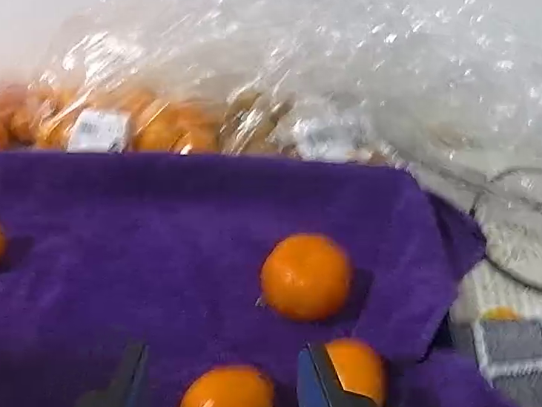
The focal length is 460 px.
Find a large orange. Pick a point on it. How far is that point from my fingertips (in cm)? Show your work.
Where the fingertips would meet: pixel (227, 364), depth ≈ 12.9 cm
Large orange: pixel (307, 271), depth ≈ 20.5 cm
Ahead = object depth - fingertip depth = 20.5 - 12.9 = 7.6 cm
Right of the fingertips ≈ 3.7 cm
Down from the fingertips ≈ -2.2 cm
Straight-line distance = sqrt(ahead^2 + right^2 + down^2) = sqrt(7.6^2 + 3.7^2 + (-2.2)^2) = 8.7 cm
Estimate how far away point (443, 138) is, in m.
0.307
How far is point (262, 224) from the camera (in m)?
0.275
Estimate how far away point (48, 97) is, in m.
0.369
